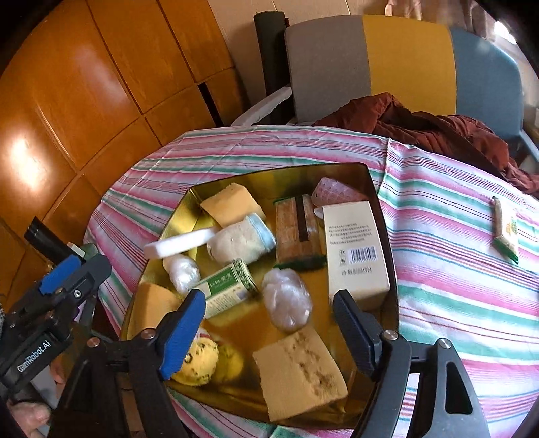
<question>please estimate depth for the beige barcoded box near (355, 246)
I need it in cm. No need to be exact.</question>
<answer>17cm</answer>
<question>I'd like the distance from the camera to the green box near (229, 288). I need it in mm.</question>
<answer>198mm</answer>
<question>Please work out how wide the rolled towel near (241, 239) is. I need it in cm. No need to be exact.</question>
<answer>5cm</answer>
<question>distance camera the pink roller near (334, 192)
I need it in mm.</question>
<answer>237mm</answer>
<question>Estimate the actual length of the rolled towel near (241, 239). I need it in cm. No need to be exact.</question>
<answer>7cm</answer>
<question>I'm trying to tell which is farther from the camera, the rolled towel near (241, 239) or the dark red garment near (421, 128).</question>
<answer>the dark red garment</answer>
